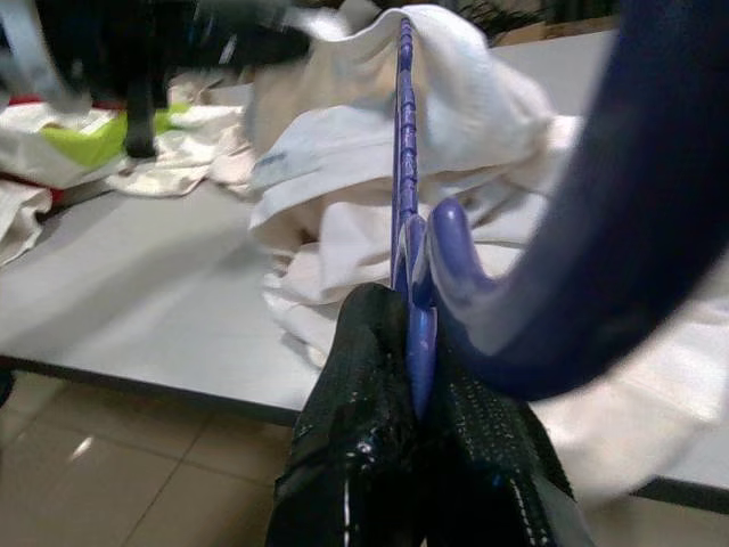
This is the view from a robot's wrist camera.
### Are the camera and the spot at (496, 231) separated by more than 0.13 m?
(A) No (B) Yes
B

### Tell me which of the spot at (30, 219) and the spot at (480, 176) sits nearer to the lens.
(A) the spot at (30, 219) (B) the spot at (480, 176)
B

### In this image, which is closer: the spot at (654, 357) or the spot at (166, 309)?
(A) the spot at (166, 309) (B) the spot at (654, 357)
B

